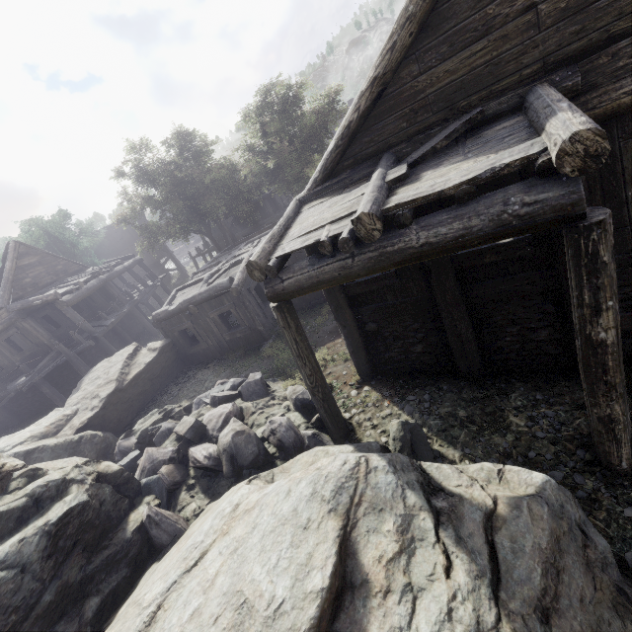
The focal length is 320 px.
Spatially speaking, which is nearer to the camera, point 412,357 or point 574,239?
point 574,239

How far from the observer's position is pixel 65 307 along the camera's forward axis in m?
16.4

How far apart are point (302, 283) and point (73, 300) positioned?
17.4m

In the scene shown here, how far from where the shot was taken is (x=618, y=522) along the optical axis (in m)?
4.13

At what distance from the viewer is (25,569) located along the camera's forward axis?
4.54 meters

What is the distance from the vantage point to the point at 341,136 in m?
5.83

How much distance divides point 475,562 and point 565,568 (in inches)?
38.3

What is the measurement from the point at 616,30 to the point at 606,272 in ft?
10.6

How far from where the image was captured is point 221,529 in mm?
4711

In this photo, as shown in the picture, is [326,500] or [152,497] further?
[152,497]

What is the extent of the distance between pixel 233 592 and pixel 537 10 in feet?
26.7

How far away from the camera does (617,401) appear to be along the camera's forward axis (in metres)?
4.03

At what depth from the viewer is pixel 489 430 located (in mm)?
5969

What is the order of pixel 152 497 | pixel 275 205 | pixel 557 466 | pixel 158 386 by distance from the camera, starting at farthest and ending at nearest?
pixel 275 205 > pixel 158 386 > pixel 152 497 > pixel 557 466

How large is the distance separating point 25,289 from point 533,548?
2381cm

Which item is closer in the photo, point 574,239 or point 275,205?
point 574,239

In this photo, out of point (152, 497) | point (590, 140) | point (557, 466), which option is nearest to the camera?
point (590, 140)

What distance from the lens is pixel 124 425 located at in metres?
12.3

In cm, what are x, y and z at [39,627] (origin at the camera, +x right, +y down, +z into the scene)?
(-398, 447, 454)

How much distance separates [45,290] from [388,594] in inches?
875

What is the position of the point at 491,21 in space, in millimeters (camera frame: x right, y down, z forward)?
(2390, -4019, 4309)

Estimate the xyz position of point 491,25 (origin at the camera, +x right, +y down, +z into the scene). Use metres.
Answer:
(2.40, -3.99, 4.33)

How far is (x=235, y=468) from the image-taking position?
665cm
